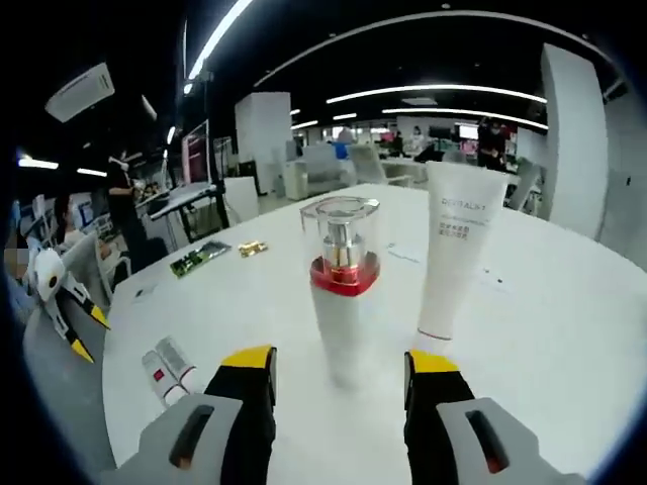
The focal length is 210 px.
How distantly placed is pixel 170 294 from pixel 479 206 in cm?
48.3

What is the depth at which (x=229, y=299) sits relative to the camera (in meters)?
0.309

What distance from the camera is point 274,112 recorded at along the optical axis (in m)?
3.842

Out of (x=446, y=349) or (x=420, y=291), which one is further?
(x=420, y=291)

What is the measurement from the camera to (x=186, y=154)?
68.7cm

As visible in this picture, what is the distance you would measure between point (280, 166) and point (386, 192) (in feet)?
12.496

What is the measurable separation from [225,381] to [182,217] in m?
1.697

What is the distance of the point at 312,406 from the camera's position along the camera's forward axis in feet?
0.528

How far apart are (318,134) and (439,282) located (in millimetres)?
5742

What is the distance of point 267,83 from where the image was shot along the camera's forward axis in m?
3.305

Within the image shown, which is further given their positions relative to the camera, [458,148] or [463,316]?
[458,148]

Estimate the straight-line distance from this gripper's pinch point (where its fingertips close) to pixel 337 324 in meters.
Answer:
0.017

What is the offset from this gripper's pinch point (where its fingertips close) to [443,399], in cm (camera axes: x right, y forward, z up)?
(2.8, -6.9, 0.1)

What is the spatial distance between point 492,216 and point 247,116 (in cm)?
499.7

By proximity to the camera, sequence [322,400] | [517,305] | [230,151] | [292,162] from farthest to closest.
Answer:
[230,151], [292,162], [517,305], [322,400]

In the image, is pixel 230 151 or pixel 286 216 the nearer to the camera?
pixel 286 216

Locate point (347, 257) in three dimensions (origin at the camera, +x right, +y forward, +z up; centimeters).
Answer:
(0.6, 11.8, -0.2)

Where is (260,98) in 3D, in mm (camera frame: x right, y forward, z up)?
(-1641, 3500, 3322)

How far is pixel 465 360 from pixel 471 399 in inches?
6.77

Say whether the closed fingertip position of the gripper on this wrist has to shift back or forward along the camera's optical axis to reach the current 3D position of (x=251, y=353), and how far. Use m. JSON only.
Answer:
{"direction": "back", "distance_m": 0.035}

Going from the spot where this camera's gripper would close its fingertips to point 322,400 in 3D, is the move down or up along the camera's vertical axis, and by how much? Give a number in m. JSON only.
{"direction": "down", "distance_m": 0.084}

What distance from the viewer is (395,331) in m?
0.237

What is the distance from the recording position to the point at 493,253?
14.58 inches

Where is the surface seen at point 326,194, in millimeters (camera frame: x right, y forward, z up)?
(-45, 878, 246)

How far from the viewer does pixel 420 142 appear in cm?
437.2

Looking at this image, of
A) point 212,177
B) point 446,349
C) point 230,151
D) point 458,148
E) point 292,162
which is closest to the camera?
point 446,349

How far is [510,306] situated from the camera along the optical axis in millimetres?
234
